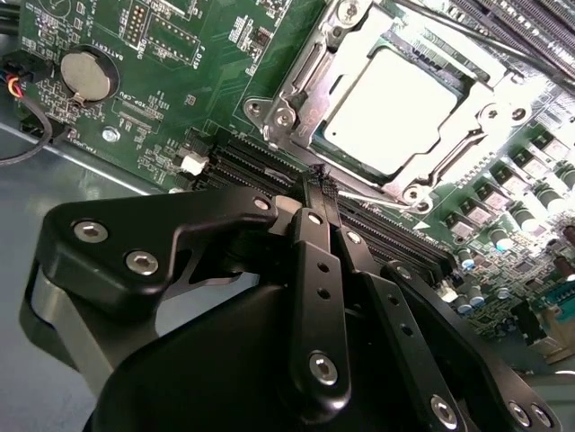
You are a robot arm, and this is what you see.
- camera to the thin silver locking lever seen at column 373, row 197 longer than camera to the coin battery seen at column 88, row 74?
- yes
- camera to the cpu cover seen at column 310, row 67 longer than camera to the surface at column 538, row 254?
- no
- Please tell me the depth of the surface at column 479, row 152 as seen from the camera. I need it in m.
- 0.156 metres
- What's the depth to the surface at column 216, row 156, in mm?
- 153 millimetres
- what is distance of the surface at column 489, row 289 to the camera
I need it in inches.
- 8.2 inches
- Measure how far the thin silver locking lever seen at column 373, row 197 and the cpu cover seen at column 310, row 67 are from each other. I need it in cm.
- 7.0 centimetres
